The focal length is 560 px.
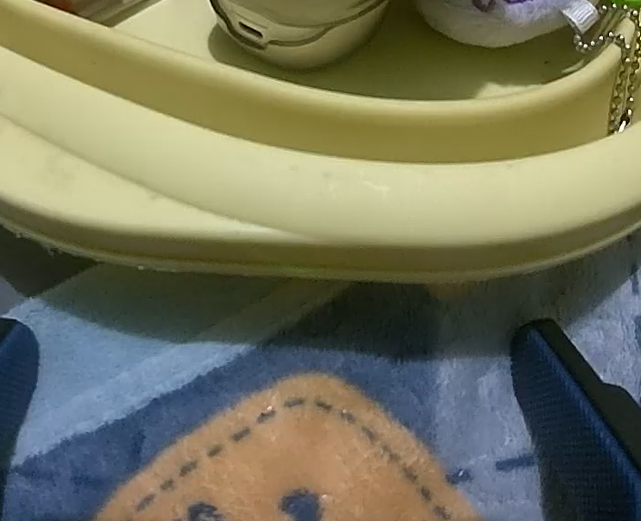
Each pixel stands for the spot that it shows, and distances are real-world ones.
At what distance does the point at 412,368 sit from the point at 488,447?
0.022 m

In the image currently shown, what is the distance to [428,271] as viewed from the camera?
85mm

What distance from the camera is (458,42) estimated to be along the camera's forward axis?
14.2 centimetres

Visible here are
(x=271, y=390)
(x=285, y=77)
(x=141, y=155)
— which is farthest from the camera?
(x=285, y=77)

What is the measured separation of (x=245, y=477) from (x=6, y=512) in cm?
4.5

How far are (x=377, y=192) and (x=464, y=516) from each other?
63 millimetres

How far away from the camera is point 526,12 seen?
121 mm

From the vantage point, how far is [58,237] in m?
0.083

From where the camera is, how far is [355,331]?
4.26 inches

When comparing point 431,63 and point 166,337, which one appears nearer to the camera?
point 166,337

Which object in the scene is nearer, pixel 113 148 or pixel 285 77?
pixel 113 148

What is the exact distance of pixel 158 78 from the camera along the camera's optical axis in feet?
0.310

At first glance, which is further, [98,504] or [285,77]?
[285,77]

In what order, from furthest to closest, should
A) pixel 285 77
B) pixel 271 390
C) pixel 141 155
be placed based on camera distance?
pixel 285 77, pixel 271 390, pixel 141 155

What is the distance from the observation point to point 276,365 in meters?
0.104

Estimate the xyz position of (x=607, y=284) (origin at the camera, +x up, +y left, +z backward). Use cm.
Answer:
(-0.8, -6.7, -11.8)

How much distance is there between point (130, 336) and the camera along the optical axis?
0.339 feet

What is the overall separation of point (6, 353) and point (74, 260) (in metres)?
0.031

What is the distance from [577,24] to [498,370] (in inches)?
3.30

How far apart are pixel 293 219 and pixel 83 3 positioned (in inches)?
4.22

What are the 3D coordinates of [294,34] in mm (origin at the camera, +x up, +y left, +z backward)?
(49, 5, -117)

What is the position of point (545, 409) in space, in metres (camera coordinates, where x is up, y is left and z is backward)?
(-0.029, -0.042, -0.097)

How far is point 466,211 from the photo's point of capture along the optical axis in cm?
7.9
